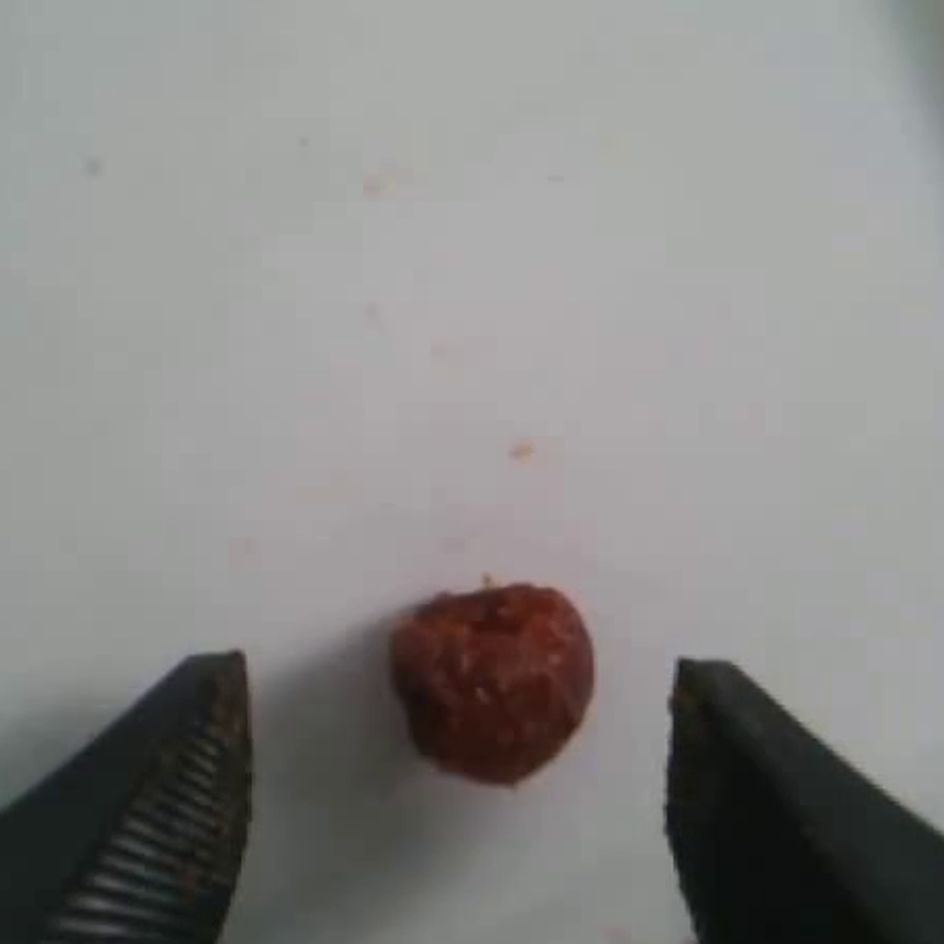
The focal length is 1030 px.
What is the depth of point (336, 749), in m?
0.136
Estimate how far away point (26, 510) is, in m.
0.128
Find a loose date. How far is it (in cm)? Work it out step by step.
Position in the image: (496, 680)
Endpoints: (393, 684), (594, 684)
Size in the image = 594 − 393 = 201 px
Physical size ≈ 2.5 cm
Distance from the camera = focal length × physical size ÷ size in the image = 1030 × 2.5 ÷ 201 = 12.8 cm
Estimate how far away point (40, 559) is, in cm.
12.8
